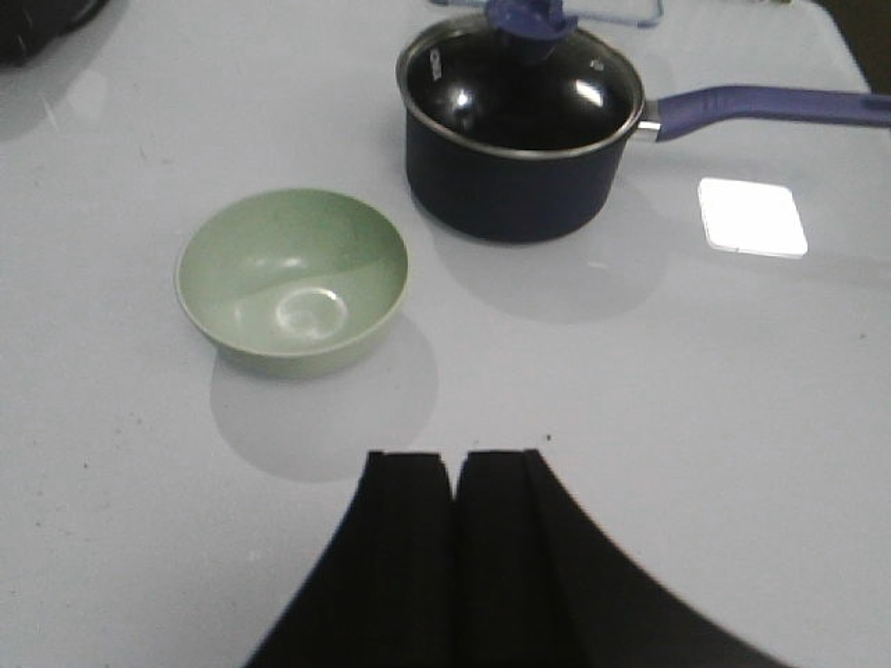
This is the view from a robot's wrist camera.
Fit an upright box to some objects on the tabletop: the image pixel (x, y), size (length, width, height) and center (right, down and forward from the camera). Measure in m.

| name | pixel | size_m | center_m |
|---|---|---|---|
| green bowl | [293, 283] | [0.137, 0.129, 0.054] | [-0.093, -0.026, 0.426] |

